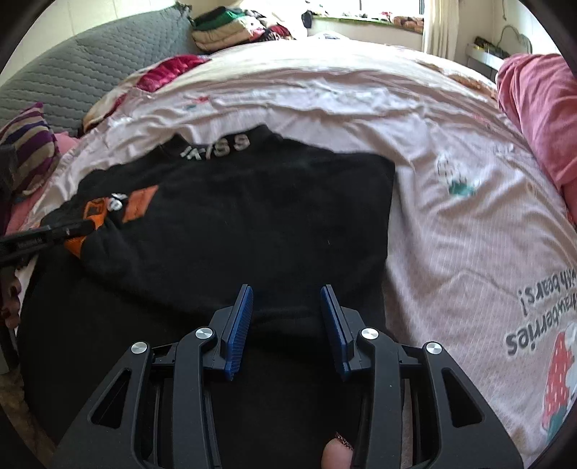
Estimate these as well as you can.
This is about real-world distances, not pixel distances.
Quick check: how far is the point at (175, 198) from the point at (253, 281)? 13.1 centimeters.
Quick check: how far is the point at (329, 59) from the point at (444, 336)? 79.3 centimeters.
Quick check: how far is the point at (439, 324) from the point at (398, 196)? 10.6 centimeters.
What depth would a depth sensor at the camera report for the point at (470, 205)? 15.3 centimeters.
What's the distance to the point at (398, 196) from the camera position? 16.4 centimeters.
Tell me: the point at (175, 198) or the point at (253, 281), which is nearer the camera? The point at (253, 281).
